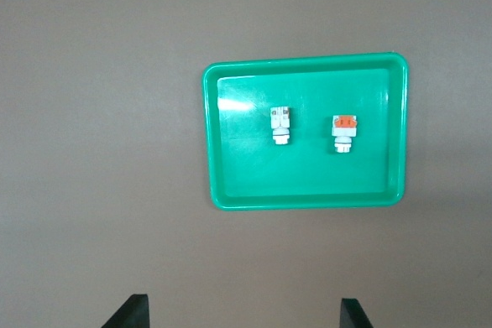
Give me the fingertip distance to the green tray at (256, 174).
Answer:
440 mm
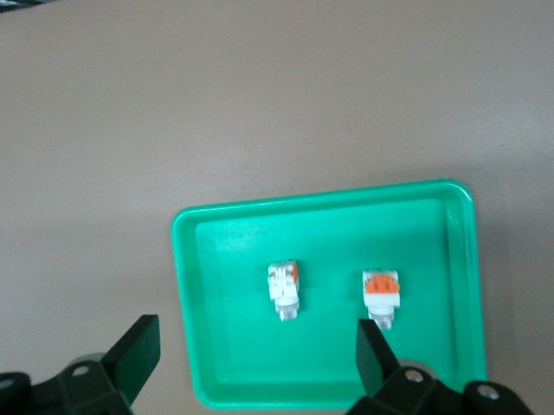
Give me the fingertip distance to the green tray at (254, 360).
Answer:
287 mm
